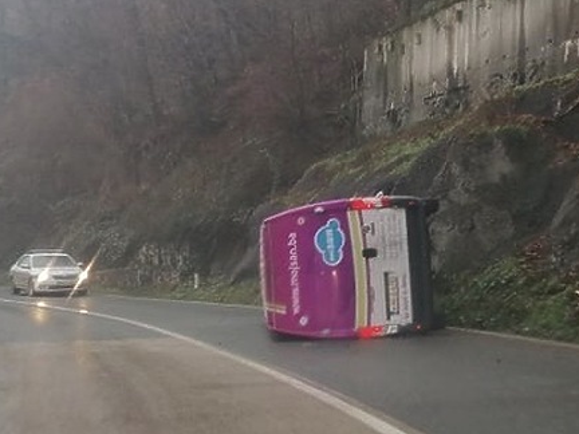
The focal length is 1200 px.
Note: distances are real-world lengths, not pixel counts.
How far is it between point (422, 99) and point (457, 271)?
11.2 meters

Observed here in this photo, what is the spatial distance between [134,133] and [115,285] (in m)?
10.4

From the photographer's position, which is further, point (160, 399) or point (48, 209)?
point (48, 209)

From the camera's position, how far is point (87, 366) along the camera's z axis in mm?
14935

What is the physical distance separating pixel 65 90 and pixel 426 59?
3200 centimetres

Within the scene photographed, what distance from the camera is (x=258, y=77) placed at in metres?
39.0

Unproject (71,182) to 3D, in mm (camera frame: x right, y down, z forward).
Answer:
(-10714, -1678, 58849)

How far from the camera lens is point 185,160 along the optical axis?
152 feet

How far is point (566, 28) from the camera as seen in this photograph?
77.7 feet

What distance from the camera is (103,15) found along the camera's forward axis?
51.5 m

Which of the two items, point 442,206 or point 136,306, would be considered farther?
point 136,306

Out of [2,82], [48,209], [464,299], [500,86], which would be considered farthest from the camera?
[2,82]

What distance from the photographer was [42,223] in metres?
59.4

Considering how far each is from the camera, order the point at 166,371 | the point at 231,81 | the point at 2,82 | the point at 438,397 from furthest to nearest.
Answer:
the point at 2,82, the point at 231,81, the point at 166,371, the point at 438,397

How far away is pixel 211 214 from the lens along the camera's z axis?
131 ft

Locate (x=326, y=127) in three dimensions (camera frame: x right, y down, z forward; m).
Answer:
(1.17, -2.82, 38.03)

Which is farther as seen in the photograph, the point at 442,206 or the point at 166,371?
the point at 442,206

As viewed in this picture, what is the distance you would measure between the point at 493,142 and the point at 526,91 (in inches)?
73.1

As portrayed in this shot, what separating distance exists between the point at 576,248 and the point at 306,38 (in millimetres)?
21640

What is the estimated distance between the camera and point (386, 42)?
1310 inches

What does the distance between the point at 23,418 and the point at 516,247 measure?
11.0 metres

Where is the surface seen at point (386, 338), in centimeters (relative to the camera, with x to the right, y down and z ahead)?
(134, 167, 1673)

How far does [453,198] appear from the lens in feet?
69.9
